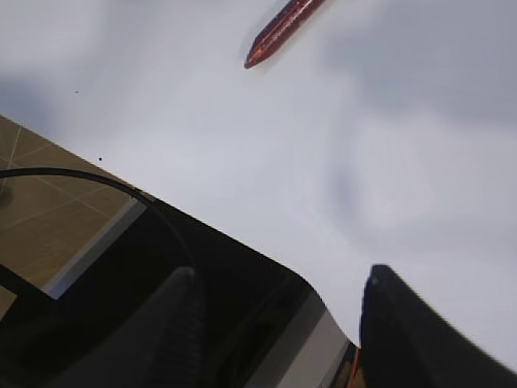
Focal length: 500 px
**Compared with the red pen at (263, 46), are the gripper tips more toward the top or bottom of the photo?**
bottom

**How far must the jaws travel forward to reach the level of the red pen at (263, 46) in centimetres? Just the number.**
20.2

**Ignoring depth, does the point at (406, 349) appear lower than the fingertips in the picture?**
yes

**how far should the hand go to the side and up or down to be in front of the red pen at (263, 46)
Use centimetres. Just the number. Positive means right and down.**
[-0.5, -1.8]

